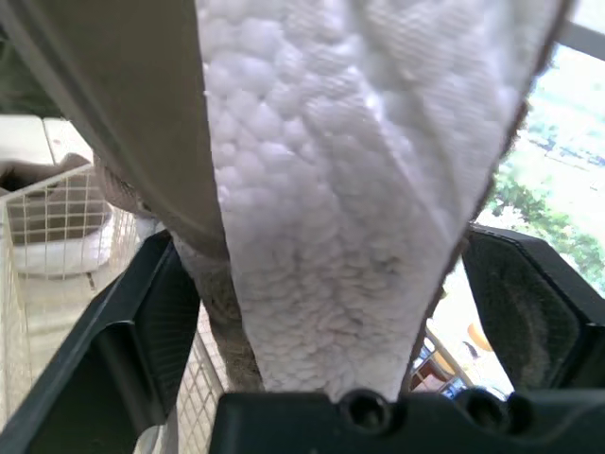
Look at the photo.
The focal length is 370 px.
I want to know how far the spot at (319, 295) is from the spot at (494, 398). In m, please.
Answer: ~0.030 meters
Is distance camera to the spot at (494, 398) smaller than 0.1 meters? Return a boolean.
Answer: true
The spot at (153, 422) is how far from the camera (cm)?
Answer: ~7.0 centimeters
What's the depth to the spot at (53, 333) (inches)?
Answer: ~13.1 inches
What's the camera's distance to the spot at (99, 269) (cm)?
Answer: ~39.8 centimeters
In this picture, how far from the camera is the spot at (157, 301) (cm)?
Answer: ~6.7 centimeters
